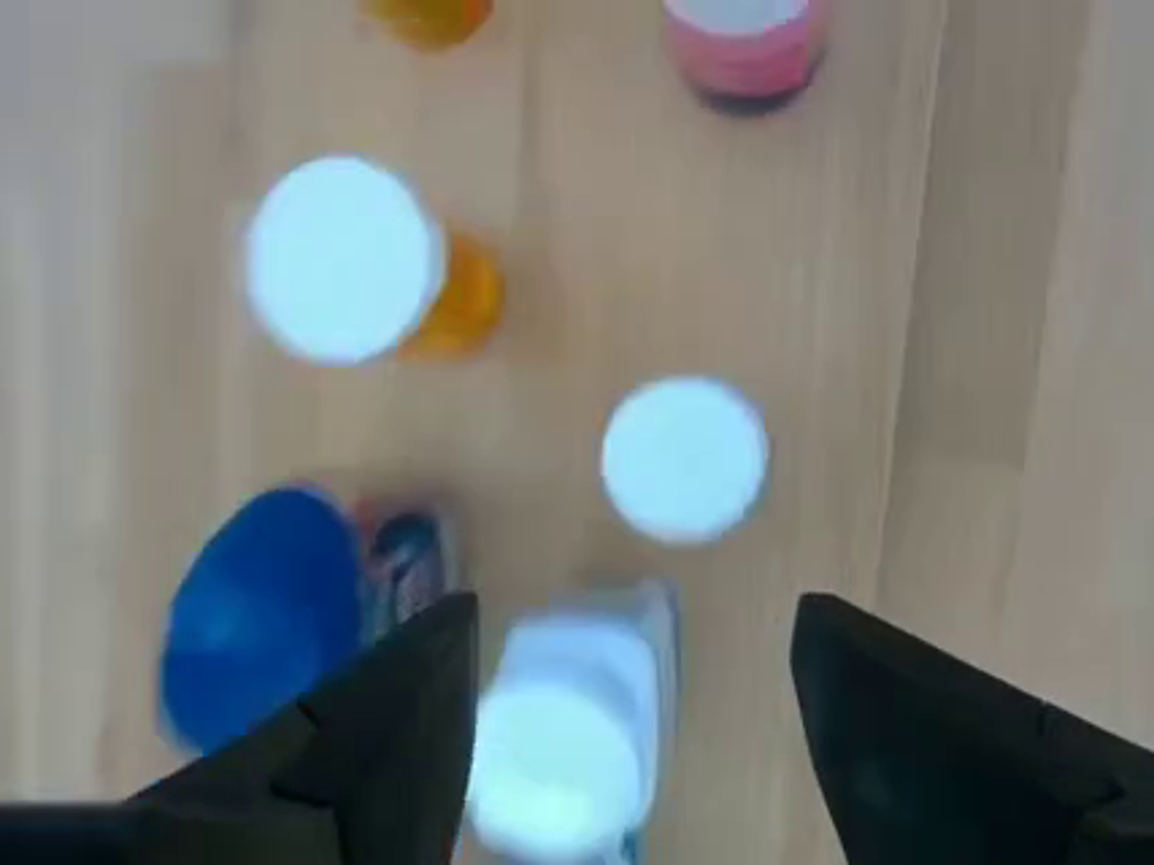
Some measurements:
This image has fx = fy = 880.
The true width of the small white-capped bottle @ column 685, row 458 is 0.034m.
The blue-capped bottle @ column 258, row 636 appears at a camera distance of 0.183m.
